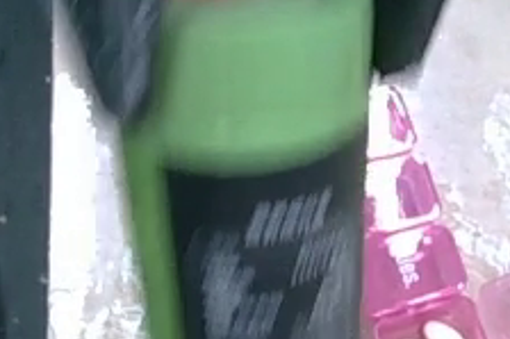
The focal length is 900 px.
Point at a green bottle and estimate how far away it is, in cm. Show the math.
Pixel: (247, 146)
Edges: (128, 190), (361, 199)
Size in pixels = sqrt((361 - 128)^2 + (199 - 190)^2) = 233 px
True size: about 4.2 cm
Distance from the camera = focal length * true size / size in pixels = 900 * 4.2 / 233 = 16.2 cm
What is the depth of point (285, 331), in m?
0.172
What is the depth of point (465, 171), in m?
0.362
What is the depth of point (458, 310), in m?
0.335
